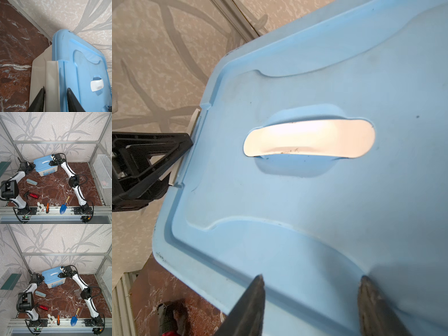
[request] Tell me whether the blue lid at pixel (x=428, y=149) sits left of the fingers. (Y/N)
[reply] N.
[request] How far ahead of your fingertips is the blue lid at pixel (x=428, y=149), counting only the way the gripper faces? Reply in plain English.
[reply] 2.7 centimeters along the approach axis.
